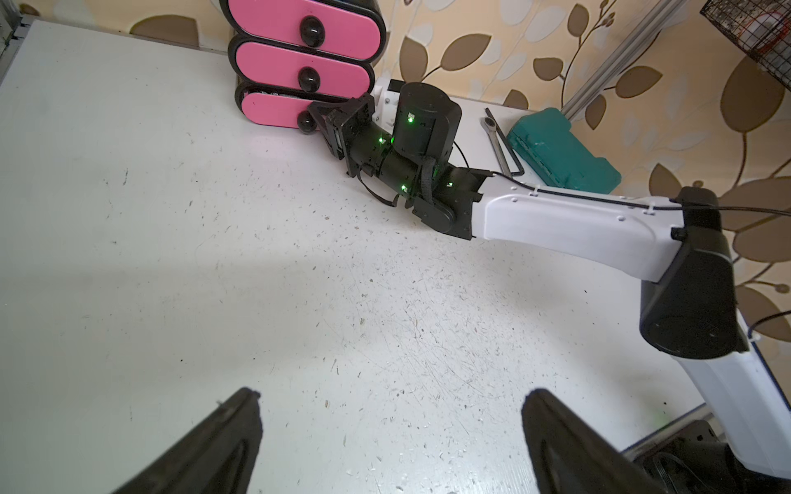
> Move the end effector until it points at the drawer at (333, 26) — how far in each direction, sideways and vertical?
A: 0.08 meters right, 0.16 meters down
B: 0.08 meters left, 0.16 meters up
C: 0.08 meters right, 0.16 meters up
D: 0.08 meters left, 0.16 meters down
B
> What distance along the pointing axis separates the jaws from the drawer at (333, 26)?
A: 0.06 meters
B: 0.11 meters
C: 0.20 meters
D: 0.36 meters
D
